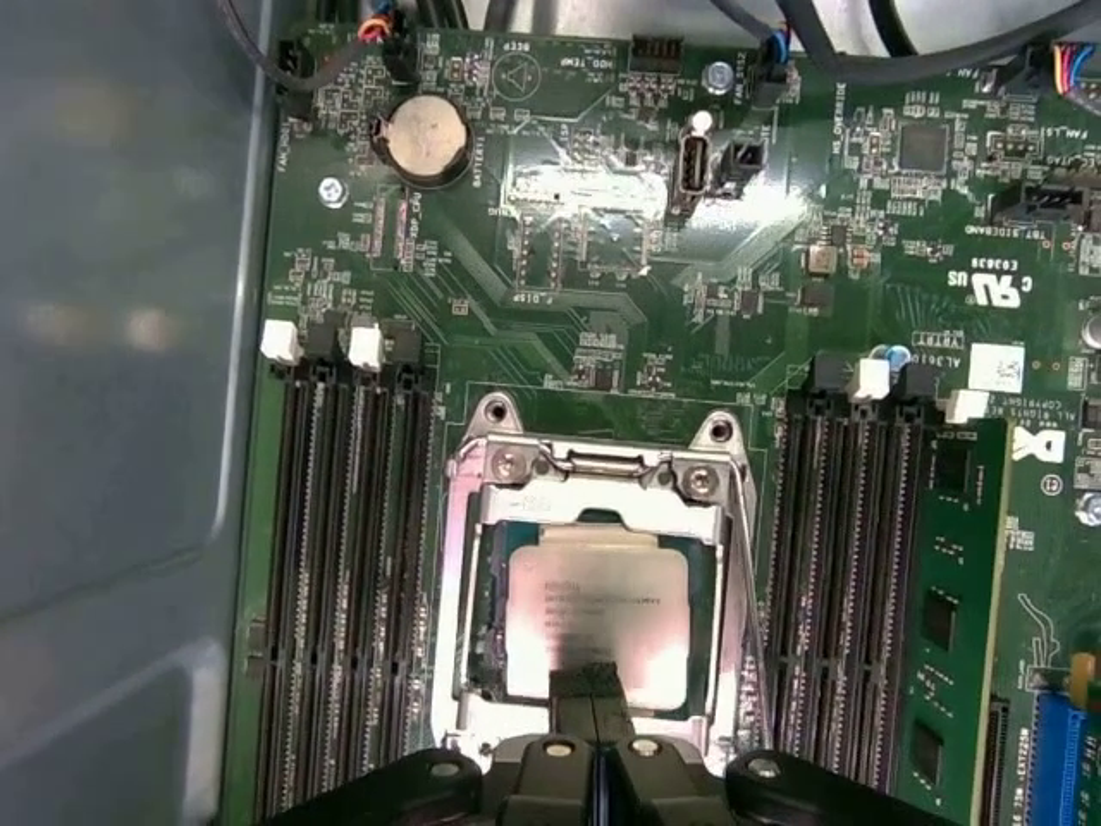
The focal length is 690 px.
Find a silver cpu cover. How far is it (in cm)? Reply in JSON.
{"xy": [597, 594], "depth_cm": 16.2}
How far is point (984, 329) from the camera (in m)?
0.167
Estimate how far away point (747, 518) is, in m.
0.167
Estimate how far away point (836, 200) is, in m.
0.168
